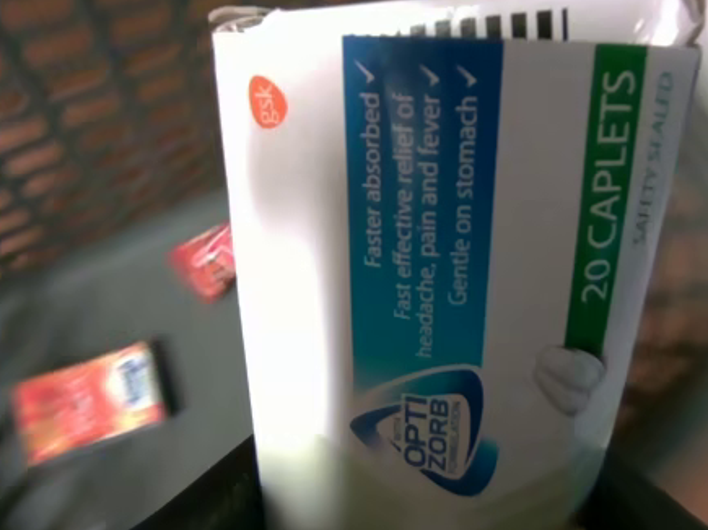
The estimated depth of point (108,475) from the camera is 0.354 metres.
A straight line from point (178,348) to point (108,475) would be 0.087 metres long.
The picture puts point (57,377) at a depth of 0.339 metres.
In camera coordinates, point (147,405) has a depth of 0.338 metres.
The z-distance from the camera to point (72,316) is 0.379 metres.
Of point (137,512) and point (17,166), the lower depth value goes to point (17,166).
